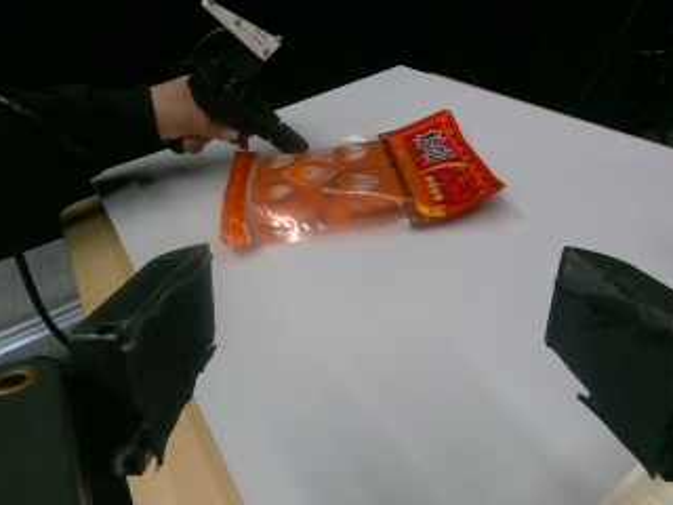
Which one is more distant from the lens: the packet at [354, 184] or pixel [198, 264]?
The packet at [354, 184] is further away.
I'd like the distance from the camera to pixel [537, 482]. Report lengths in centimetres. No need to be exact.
23 cm from the camera.
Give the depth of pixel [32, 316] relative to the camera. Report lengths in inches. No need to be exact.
About 52 in.
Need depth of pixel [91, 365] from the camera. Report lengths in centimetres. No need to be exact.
6 cm from the camera.
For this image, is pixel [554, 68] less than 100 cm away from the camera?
No.
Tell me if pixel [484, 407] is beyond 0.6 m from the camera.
No.
